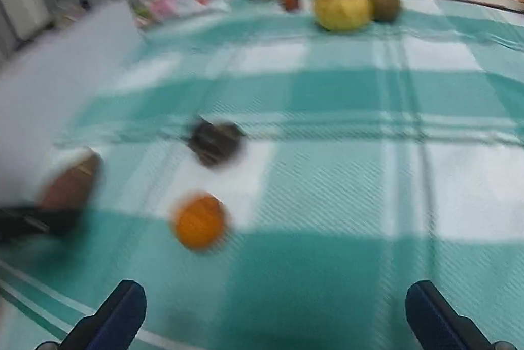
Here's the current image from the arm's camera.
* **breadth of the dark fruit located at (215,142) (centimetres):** 3.7
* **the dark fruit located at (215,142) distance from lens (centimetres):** 19.8
